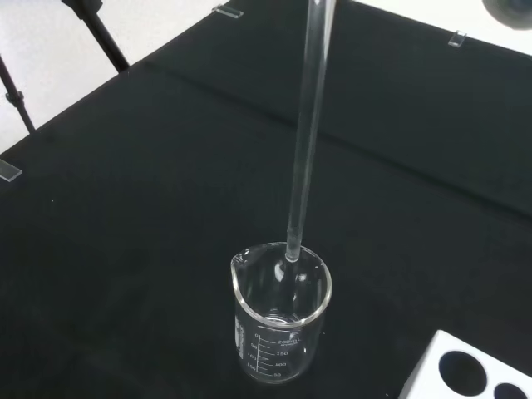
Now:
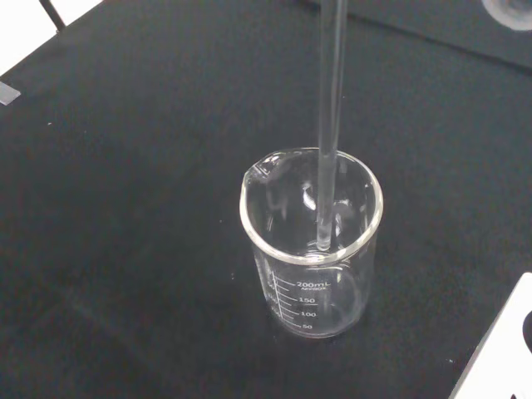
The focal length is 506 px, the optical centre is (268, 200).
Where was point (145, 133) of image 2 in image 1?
[127, 213]
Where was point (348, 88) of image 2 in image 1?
[291, 184]
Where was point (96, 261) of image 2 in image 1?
[92, 323]
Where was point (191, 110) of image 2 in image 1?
[165, 195]
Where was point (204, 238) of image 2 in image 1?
[183, 304]
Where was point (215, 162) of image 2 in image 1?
[188, 240]
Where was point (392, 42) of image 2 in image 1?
[322, 149]
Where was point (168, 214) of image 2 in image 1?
[151, 284]
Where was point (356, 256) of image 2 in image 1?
[315, 321]
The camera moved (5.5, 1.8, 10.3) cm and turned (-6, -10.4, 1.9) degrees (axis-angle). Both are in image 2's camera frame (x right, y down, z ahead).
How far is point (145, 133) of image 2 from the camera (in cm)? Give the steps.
Match in image 1: (127, 213)
Lens distortion: small
With the camera's turn undone = (127, 213) rotated by (6, 10.4, -1.9) degrees = (222, 163)
Parallax in x = 222 - 145 = 77 px
Pixels from centre = 222 - 268 = -46 px
Depth = (focal length * move right - pixels from centre * move ahead) / parallax = (506 * 5.5 - (-46) * 10.3) / 77 = (2783 - (-473.8)) / 77 = 3256.8 / 77 = 42.3 cm
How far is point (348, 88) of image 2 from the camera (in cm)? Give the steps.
Match in image 1: (291, 184)
Lens distortion: small
With the camera's turn undone = (291, 184) rotated by (6, 10.4, -1.9) degrees = (384, 127)
Parallax in y = 127 - 88 = 39 px
Pixels from centre = 127 - 200 = -73 px
Depth = (focal length * move down - pixels from centre * move ahead) / parallax = (506 * 1.8 - (-73) * 10.3) / 39 = (910.8 - (-751.9)) / 39 = 1662.7 / 39 = 42.6 cm
